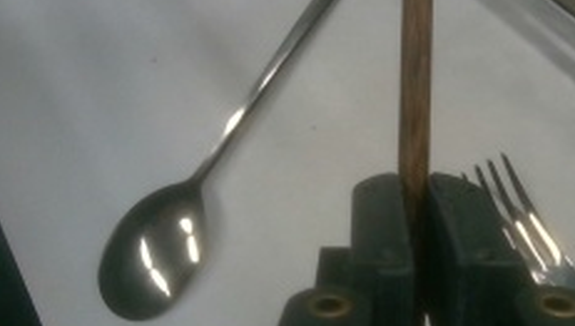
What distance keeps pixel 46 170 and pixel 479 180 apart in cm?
17.3

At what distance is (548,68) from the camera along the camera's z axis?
212 millimetres

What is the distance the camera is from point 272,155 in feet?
0.714

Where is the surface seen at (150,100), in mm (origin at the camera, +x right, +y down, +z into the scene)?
(-57, -26, 242)

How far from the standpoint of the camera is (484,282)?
69 mm

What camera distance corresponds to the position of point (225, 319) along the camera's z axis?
0.625 feet

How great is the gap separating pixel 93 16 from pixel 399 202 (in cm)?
22.8

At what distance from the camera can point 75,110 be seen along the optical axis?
246mm

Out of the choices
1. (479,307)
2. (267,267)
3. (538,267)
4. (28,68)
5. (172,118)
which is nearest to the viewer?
(479,307)

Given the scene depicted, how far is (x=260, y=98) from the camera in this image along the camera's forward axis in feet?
0.760

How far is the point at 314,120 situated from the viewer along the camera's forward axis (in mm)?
222

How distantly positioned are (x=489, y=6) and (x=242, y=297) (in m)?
0.162

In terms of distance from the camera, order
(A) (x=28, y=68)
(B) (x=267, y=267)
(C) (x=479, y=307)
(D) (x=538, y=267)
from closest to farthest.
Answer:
(C) (x=479, y=307)
(D) (x=538, y=267)
(B) (x=267, y=267)
(A) (x=28, y=68)

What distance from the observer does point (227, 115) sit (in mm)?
231

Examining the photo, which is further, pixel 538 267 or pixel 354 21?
pixel 354 21

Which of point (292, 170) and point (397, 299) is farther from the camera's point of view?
point (292, 170)

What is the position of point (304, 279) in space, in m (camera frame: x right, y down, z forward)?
(0.007, 0.041, 0.191)

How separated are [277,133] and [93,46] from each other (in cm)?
10.1

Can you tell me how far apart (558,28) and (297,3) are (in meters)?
0.117

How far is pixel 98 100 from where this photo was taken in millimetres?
247

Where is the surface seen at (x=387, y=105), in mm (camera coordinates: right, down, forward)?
(41, -23, 219)

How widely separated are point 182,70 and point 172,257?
0.086m

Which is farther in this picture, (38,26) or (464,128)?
(38,26)
